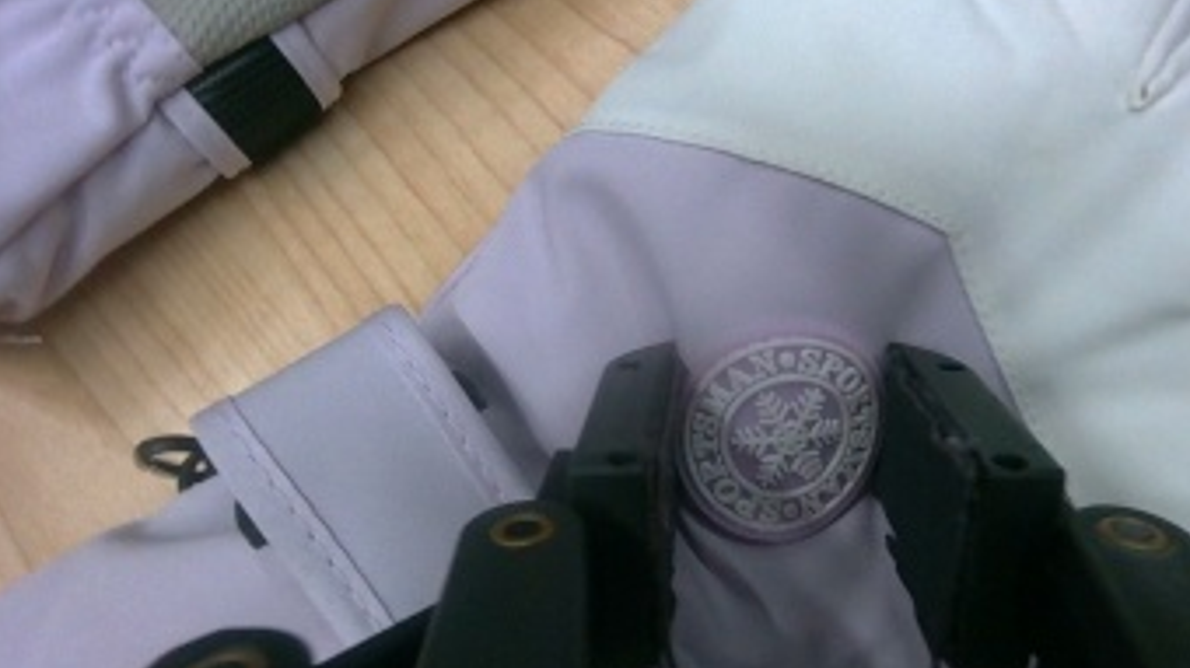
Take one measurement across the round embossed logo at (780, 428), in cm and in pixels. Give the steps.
Physical size ~ 2.5 cm
Edges: (780, 340), (780, 540)
Apparent size = 540 - 340 = 200 px
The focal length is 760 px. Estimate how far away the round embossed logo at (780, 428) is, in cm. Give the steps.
Depth = focal length * physical size / apparent size = 760 * 2.5 / 200 = 9.5 cm
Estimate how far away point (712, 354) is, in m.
0.097
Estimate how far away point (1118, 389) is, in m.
0.112
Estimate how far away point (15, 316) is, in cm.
12.7
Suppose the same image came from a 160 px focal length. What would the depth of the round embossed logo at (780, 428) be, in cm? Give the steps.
Depth = focal length * physical size / apparent size = 160 * 2.5 / 200 = 2.0 cm
